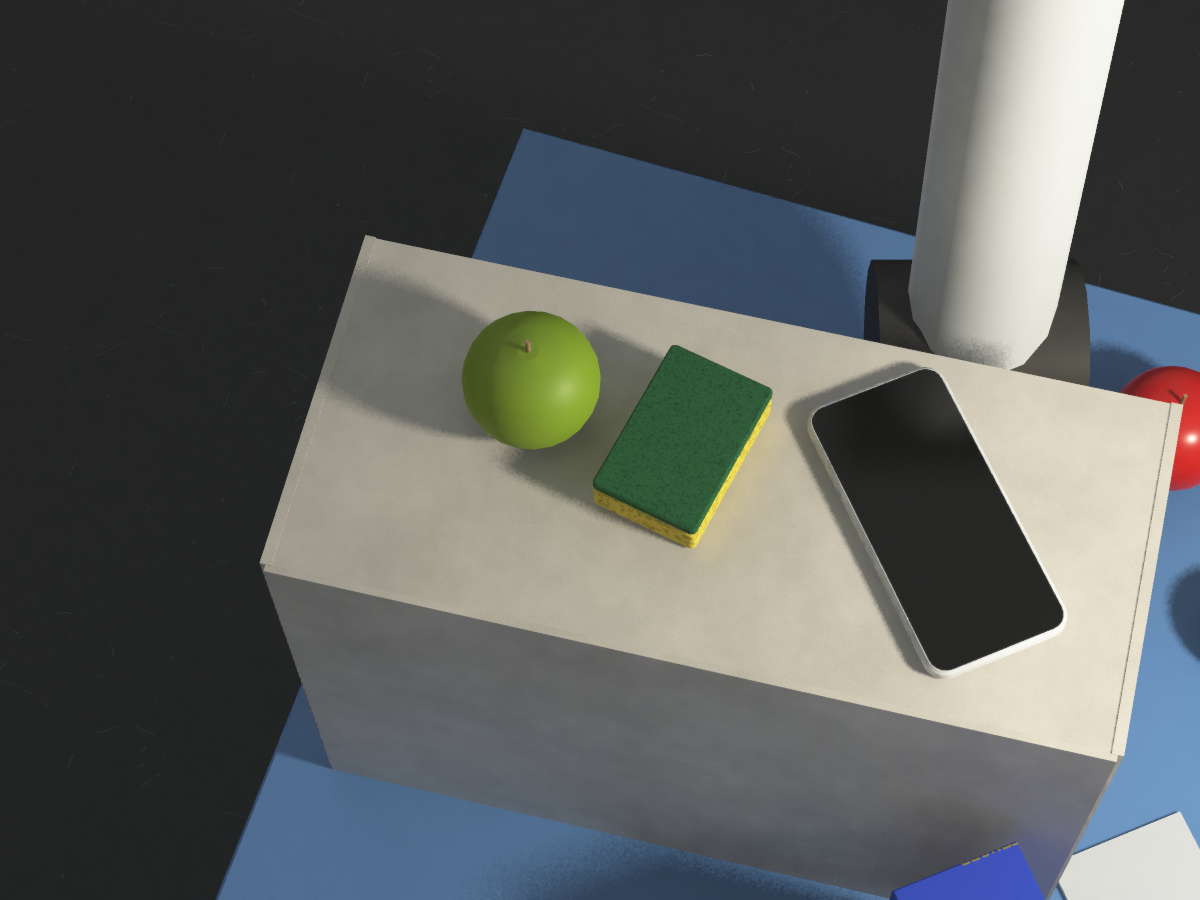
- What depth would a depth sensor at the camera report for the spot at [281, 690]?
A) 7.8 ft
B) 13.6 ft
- A
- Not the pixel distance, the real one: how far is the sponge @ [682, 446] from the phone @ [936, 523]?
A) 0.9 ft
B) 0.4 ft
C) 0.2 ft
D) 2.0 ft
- B
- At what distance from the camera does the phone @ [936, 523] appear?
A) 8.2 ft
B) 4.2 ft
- B
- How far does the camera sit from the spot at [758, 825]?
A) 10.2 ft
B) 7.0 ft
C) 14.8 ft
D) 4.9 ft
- D
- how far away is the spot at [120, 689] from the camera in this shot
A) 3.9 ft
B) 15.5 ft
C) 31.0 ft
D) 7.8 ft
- D
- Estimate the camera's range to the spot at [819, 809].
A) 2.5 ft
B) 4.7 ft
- B
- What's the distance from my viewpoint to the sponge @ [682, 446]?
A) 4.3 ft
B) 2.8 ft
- A
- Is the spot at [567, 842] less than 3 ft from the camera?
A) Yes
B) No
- B
